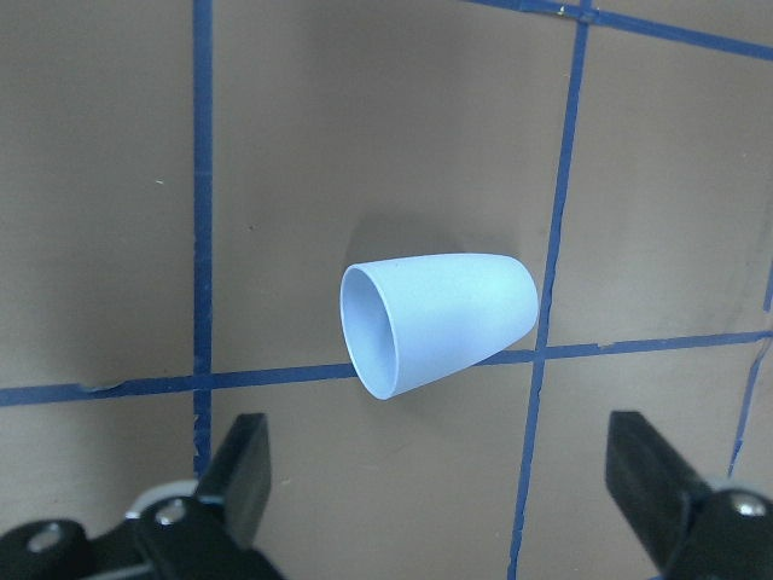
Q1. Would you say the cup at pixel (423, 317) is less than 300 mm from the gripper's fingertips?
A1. Yes

